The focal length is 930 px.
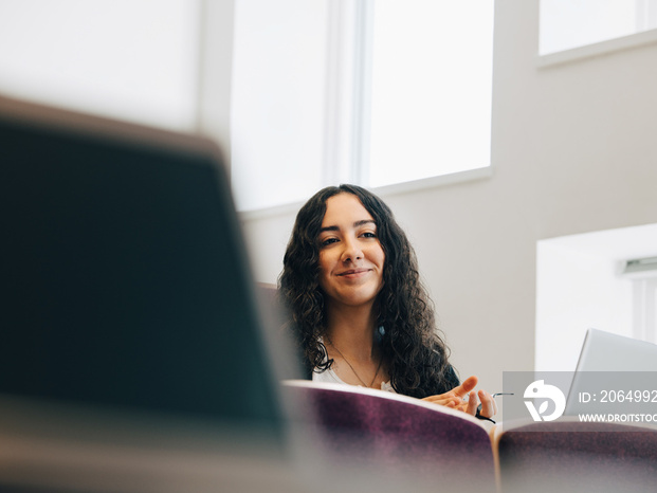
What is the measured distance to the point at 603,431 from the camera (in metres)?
1.37

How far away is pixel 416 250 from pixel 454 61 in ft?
3.46

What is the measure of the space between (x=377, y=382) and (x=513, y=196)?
146 cm

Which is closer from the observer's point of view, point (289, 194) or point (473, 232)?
point (473, 232)

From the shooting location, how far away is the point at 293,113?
500cm

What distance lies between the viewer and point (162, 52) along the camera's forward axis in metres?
5.26

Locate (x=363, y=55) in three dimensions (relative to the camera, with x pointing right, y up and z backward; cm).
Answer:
(19, 103, -503)

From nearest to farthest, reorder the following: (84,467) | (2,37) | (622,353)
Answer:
(84,467)
(622,353)
(2,37)

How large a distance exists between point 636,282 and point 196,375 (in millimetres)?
3943

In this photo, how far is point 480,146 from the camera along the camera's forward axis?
14.5 ft

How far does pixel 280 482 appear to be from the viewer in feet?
1.19

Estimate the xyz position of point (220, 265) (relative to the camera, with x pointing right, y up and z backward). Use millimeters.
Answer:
(-44, -8, -380)

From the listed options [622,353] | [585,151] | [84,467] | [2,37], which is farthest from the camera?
[2,37]

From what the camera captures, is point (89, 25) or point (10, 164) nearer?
point (10, 164)

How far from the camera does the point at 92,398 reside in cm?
36

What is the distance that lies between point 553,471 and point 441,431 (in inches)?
11.0

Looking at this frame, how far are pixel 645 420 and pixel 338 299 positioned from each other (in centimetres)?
92

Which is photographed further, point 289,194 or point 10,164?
point 289,194

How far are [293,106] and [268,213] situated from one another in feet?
2.01

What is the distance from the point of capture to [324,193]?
2836 millimetres

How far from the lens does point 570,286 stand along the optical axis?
3.86 metres

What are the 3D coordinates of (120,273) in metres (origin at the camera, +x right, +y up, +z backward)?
(-0.08, -0.01, -0.37)

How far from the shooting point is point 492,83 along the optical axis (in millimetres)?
3995
